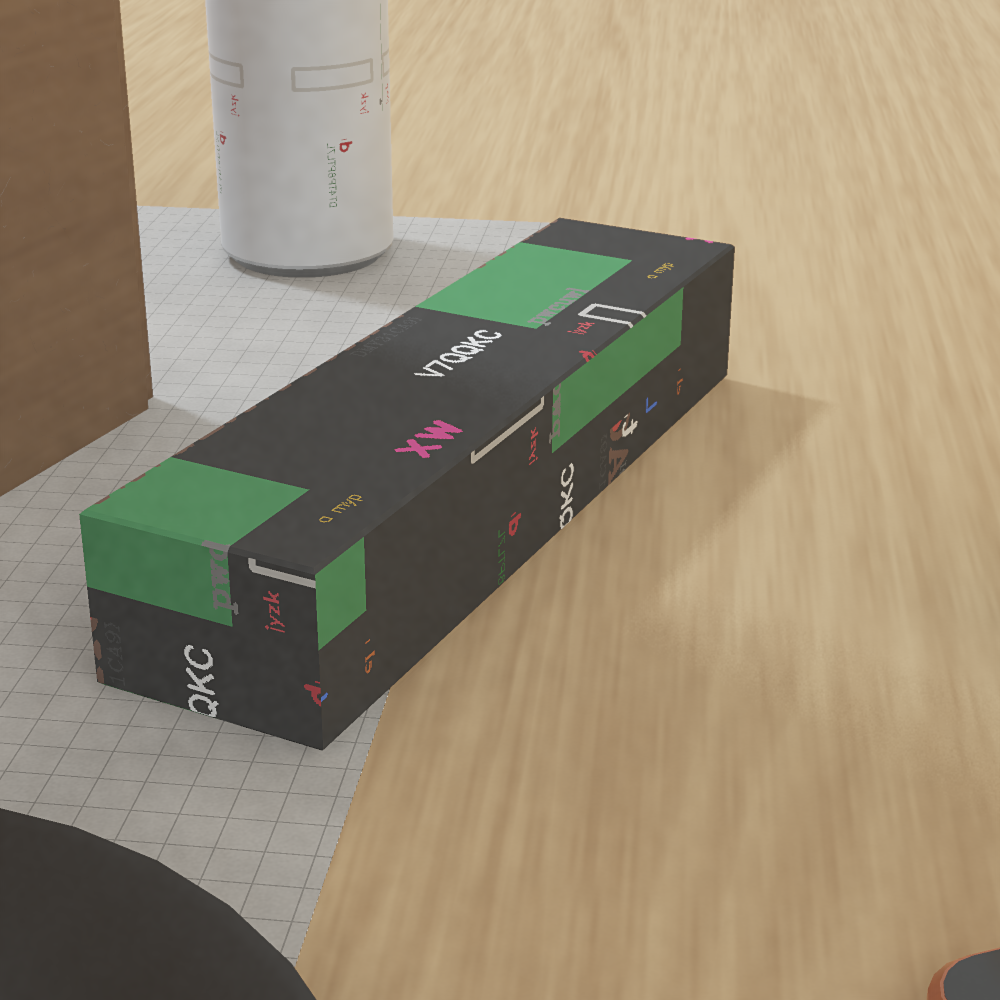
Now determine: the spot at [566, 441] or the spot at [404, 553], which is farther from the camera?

The spot at [566, 441]

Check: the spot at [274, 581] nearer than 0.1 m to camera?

No

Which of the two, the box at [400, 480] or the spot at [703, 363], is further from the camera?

The spot at [703, 363]

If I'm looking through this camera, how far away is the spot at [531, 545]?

~0.39 m

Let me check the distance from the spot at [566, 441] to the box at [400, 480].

~0.06 m

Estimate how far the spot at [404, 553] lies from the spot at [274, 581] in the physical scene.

~0.03 m

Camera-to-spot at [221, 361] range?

~0.50 m

